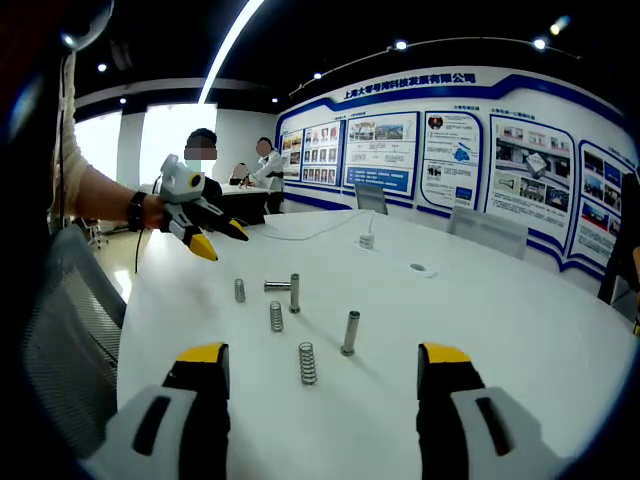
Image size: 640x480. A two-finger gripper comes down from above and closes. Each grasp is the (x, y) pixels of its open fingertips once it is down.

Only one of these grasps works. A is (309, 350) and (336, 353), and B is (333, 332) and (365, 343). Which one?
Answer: B

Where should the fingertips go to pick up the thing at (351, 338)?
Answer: [[339, 332], [361, 339]]

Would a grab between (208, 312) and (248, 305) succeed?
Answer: No

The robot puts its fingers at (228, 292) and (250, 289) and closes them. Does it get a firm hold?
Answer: Yes

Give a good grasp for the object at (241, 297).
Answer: [[229, 294], [250, 292]]

